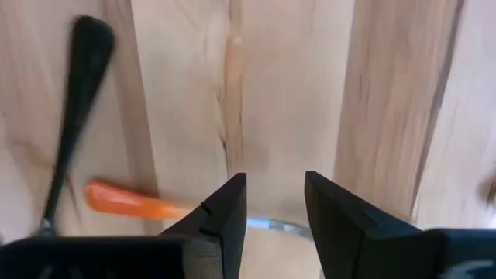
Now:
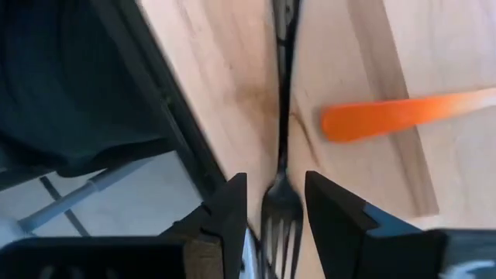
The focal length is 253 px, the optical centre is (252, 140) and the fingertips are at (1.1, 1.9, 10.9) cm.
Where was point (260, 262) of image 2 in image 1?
out of view
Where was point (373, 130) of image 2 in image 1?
[124, 211]
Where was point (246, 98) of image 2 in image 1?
[16, 144]
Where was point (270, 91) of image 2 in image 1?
[42, 147]
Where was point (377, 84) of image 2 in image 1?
[135, 171]
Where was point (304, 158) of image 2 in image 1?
[70, 216]
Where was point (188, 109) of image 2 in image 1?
out of view
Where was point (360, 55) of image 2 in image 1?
[124, 142]
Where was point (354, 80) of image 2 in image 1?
[118, 164]
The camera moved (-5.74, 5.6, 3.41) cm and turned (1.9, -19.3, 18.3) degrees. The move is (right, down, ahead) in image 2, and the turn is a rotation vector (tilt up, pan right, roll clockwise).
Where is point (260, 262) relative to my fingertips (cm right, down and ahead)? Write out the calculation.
In image 1: out of view, so can't triangulate
Depth ≈ 15.3 cm
Right of the camera = (x − centre x) × depth / focal length = (260 − 252) × 15.3 / 253 = 0.5 cm
Down from the camera = (y − centre y) × depth / focal length = (262 − 140) × 15.3 / 253 = 7.4 cm
From the fingertips = (right, down, depth) − fingertips = (0.5, 7.4, 15.3) − (1.1, 1.9, 10.9) = (-0.6, 5.5, 4.4) cm
Would the fingertips close on that exact spot? no
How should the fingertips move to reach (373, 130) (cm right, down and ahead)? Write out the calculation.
In image 1: (124, 211)
Lens distortion: small
With the camera's turn undone = (124, 211) rotated by (-1.9, 19.3, -18.3) degrees = (243, 235)
Parallax in x = 243 − 373 = -130 px
Pixels from centre = 243 − 252 = -9 px
Depth = (focal length × move right − pixels from centre × move ahead) / parallax = (253 × (-5.74) − (-9) × 3.41) / (-130) = (-1452.22 − (-30.69)) / (-130) = -1421.53 / (-130) = 10.9 cm
Right of the camera = (x − centre x) × depth / focal length = (373 − 252) × 10.9 / 253 = 5.2 cm
Down from the camera = (y − centre y) × depth / focal length = (130 − 140) × 10.9 / 253 = -0.4 cm
From the fingertips = (right, down, depth) − fingertips = (5.2, -0.4, 10.9) − (1.1, 1.9, 10.9) = (4.1, -2.3, 0.0) cm
Would the fingertips close on that exact spot? no
